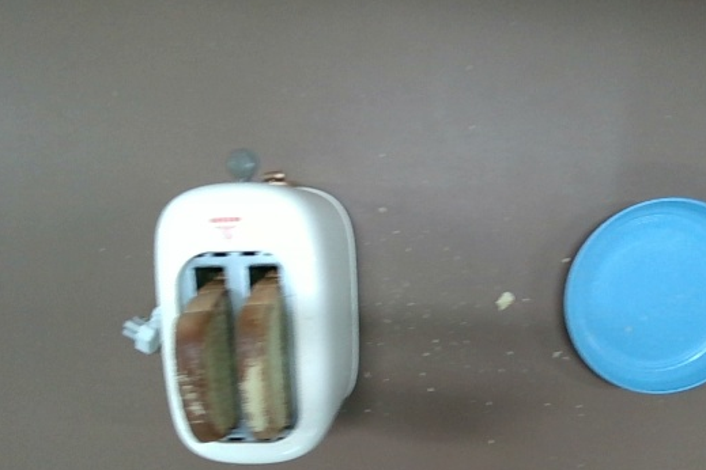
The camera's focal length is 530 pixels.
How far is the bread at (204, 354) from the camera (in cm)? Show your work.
Real size ≈ 10.8 cm
Opposite edges: (200, 288), (211, 440)
Size in pixels = sqrt((211 - 200)^2 + (440 - 288)^2) = 152 px
Depth = focal length * real size / size in pixels = 530 * 10.8 / 152 = 37.7 cm
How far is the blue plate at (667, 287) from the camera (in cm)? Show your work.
Real size ≈ 19.7 cm
Opposite edges: (665, 199), (665, 391)
Size in pixels = 391 - 199 = 192 px
Depth = focal length * real size / size in pixels = 530 * 19.7 / 192 = 54.4 cm
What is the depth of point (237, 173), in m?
0.408
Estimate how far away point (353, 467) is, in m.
0.589
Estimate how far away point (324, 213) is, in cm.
44.2
